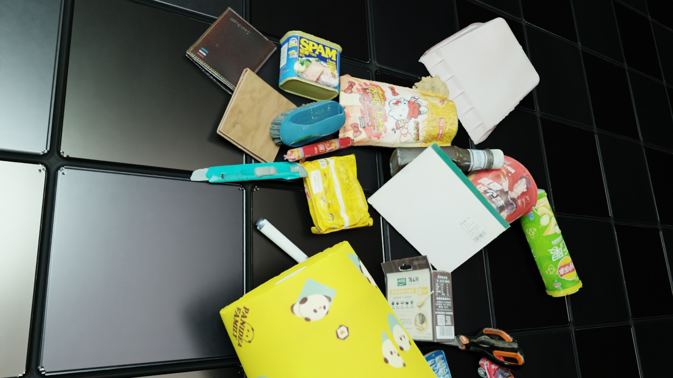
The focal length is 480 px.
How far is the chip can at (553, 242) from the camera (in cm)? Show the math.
Edge pixels: (537, 189), (577, 290)
Physical span across the line of sight: about 22.8 cm
Span in the image = sqrt((577 - 537)^2 + (290 - 189)^2) = 109 px
Distance from the camera = focal length * physical span / span in the image = 480 * 22.8 / 109 = 100.4 cm
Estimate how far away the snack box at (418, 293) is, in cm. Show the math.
Edge pixels: (418, 256), (418, 341)
Physical span across the line of sight: about 13.4 cm
Span in the image = 341 - 256 = 85 px
Distance from the camera = focal length * physical span / span in the image = 480 * 13.4 / 85 = 75.7 cm
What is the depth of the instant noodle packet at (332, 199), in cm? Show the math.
Edge pixels: (330, 156), (343, 230)
Physical span across the line of sight: about 11.8 cm
Span in the image = sqrt((343 - 330)^2 + (230 - 156)^2) = 75 px
Distance from the camera = focal length * physical span / span in the image = 480 * 11.8 / 75 = 75.5 cm
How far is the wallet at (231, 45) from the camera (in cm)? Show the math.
Edge pixels: (254, 27), (208, 76)
Physical span across the line of sight: about 10.2 cm
Span in the image = sqrt((254 - 208)^2 + (76 - 27)^2) = 67 px
Distance from the camera = focal length * physical span / span in the image = 480 * 10.2 / 67 = 73.1 cm
